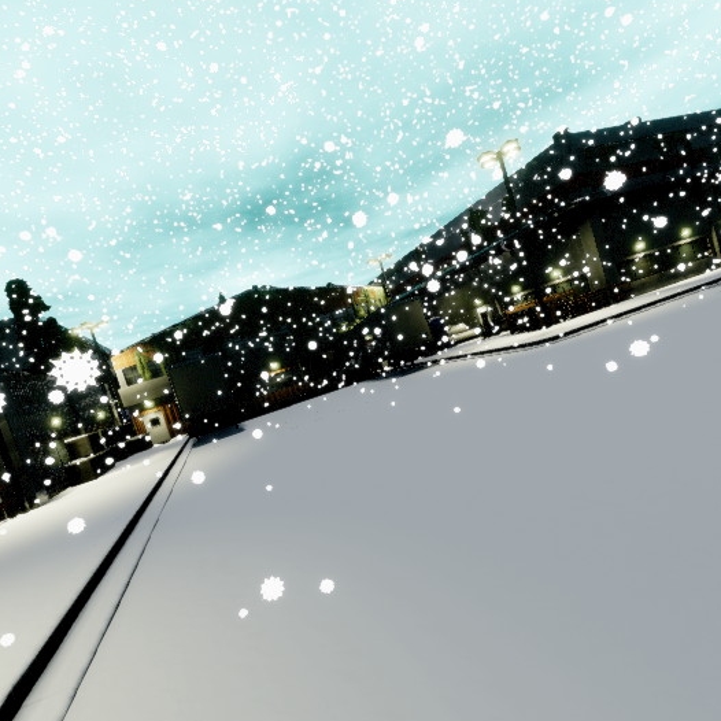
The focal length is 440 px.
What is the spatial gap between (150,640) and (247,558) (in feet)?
4.61

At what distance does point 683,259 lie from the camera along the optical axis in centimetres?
3085

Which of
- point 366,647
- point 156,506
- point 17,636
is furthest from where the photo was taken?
point 156,506

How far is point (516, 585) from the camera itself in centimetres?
316

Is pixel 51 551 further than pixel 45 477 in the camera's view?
No

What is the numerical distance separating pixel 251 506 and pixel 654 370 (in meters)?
7.97

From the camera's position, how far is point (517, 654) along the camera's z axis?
8.27ft

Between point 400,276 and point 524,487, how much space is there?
50.2 meters

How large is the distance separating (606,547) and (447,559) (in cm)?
128

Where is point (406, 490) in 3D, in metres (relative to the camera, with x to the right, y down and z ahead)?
(0.63, 1.80, 5.98)

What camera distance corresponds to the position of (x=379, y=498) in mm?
5988

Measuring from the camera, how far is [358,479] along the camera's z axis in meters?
7.24

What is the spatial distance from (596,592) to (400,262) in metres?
51.0

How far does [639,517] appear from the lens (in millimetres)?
3568

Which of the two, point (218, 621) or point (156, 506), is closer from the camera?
point (218, 621)

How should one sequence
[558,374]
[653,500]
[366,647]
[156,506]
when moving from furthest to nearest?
[558,374], [156,506], [653,500], [366,647]

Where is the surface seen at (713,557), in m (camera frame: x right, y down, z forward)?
(2.34, 1.31, 2.85)

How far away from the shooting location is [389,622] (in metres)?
3.18

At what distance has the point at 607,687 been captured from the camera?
2.13 meters

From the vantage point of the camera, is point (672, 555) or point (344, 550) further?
point (344, 550)

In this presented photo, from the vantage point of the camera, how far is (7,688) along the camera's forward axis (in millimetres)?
3389

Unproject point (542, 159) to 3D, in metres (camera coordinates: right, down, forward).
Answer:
(12.12, -13.33, 29.91)

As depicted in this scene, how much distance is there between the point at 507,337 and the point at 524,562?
24.6m
